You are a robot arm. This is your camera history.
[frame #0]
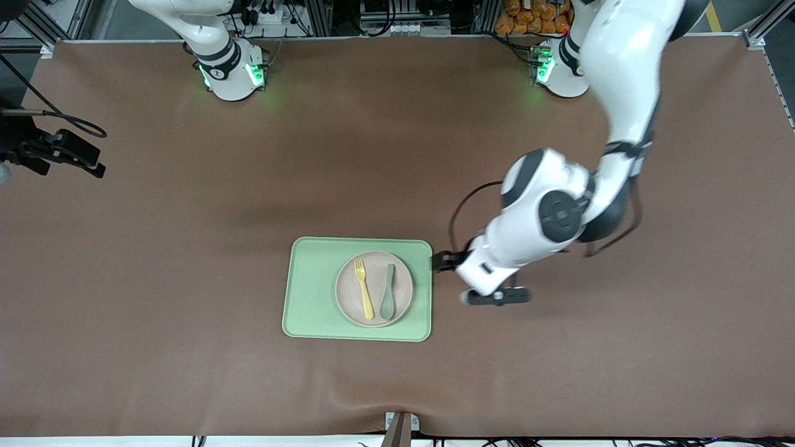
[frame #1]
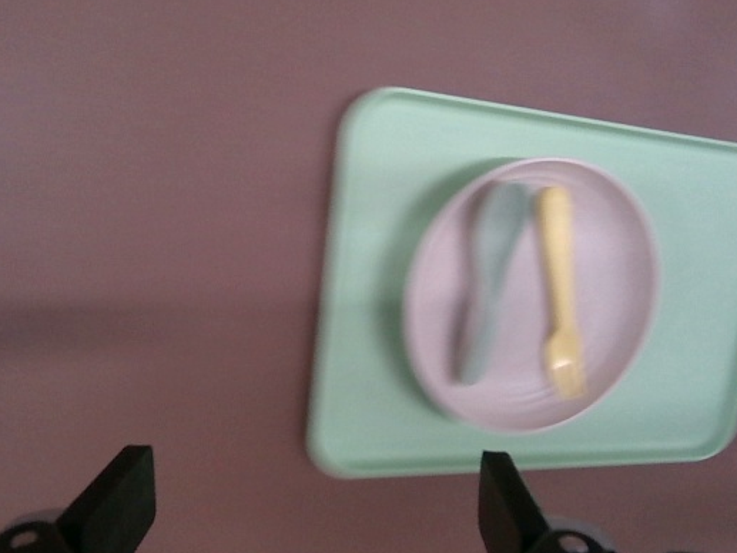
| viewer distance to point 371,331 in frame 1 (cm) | 37.7 |
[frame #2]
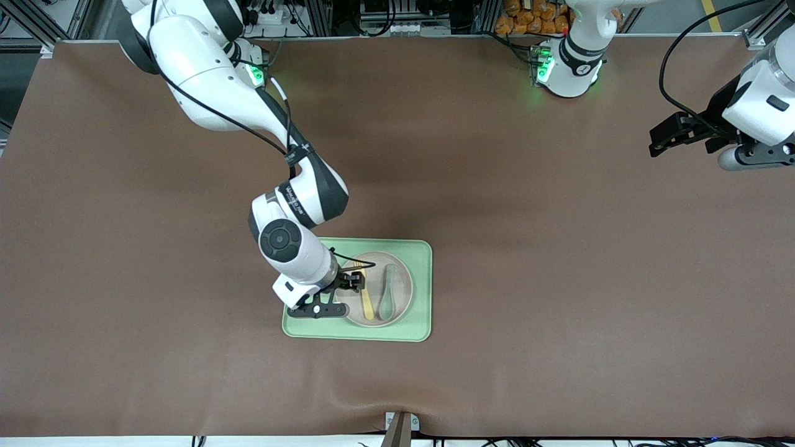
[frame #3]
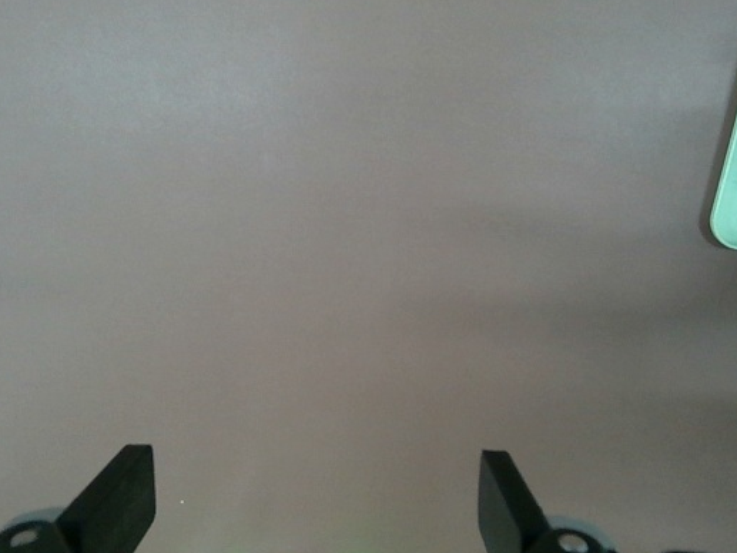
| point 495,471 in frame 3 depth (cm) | 13.8 |
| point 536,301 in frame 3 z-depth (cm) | 61.4 |
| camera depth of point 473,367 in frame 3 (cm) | 62.9 |
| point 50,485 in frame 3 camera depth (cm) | 65.7 |
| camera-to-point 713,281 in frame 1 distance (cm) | 45.9 |
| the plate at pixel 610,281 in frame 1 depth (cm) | 41.7 |
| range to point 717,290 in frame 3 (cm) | 61.4 |
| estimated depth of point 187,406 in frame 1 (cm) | 35.3 |
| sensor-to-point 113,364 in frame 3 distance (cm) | 62.5 |
